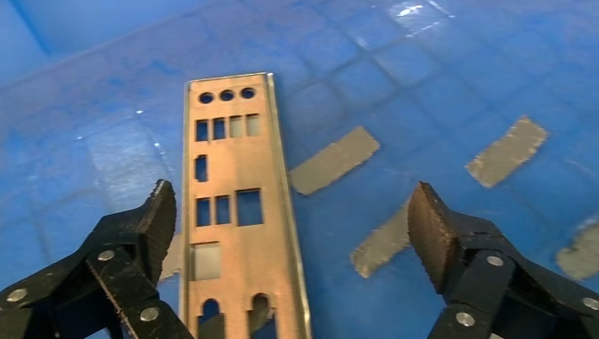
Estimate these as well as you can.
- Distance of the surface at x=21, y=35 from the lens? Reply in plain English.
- Around 21.4 cm.
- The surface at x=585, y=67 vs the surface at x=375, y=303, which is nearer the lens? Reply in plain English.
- The surface at x=375, y=303 is nearer the lens.
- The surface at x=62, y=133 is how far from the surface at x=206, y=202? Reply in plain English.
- roughly 9.3 cm
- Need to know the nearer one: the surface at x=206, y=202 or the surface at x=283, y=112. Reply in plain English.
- It's the surface at x=206, y=202.
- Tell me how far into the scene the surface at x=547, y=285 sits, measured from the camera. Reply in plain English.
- 10.5 cm or so.
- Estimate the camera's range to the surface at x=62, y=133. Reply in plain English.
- It's roughly 20.4 cm from the lens.
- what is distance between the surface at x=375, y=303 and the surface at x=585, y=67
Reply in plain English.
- Estimated: 17.1 cm.
